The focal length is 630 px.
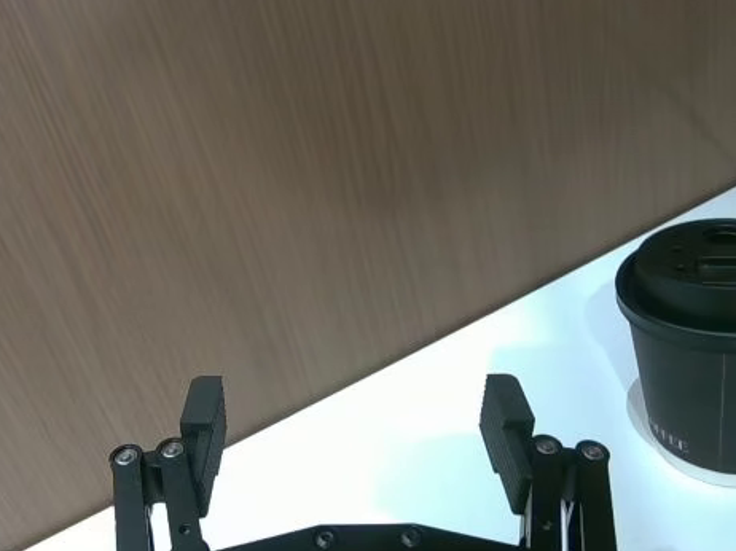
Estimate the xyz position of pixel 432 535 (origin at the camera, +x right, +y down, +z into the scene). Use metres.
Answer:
(0.014, 0.056, 0.135)

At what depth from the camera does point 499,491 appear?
1.089ft

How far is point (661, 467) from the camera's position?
0.320m

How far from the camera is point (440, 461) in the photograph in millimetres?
360

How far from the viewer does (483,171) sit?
0.445 metres

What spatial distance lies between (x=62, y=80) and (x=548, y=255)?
0.364 m

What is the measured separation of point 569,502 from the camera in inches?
6.03

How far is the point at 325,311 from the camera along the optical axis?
41.8cm

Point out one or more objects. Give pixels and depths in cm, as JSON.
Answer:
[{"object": "lid", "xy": [728, 255], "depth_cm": 27.7}]

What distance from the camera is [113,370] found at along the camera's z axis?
361 millimetres

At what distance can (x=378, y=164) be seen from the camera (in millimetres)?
404

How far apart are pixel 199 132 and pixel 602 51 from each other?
11.88 inches

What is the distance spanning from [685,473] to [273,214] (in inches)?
10.20

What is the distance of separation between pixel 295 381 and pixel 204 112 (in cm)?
18.7

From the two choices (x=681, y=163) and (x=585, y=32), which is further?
(x=681, y=163)

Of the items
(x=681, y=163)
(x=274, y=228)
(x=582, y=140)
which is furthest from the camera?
(x=681, y=163)

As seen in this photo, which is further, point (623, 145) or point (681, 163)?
point (681, 163)

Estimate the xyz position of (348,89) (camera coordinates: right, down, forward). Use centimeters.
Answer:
(-1.2, -11.2, 37.7)
